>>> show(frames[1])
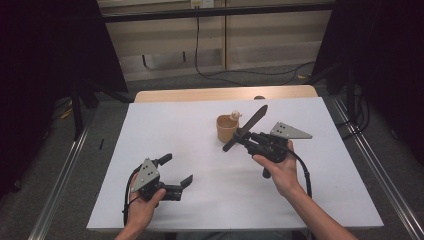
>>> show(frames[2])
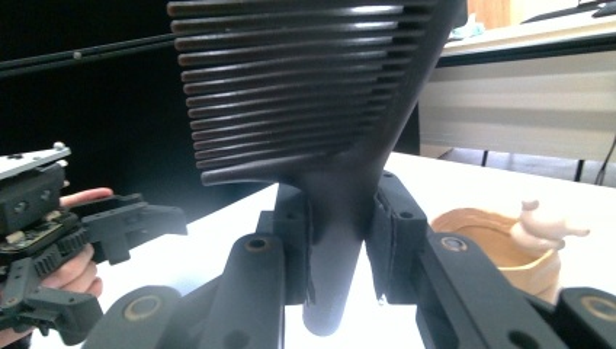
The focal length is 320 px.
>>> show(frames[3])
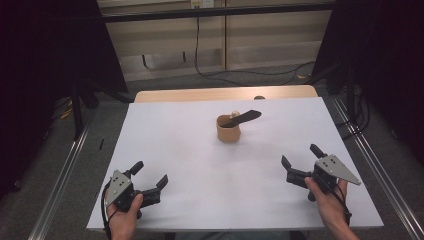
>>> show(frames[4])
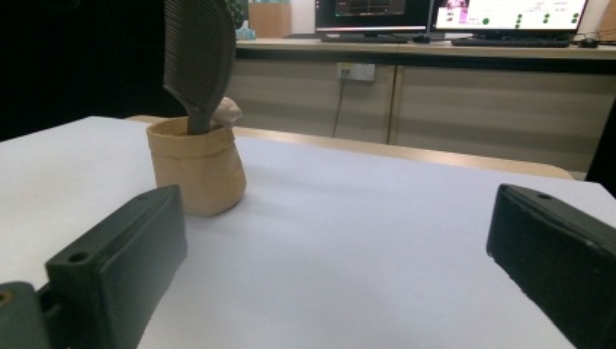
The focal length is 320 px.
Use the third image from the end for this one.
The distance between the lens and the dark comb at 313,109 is 0.070 m.
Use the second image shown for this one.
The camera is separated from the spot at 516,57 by 0.959 m.
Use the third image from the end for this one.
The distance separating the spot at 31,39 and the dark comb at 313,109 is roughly 1.148 m.
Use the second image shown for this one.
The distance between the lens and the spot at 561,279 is 0.250 m.
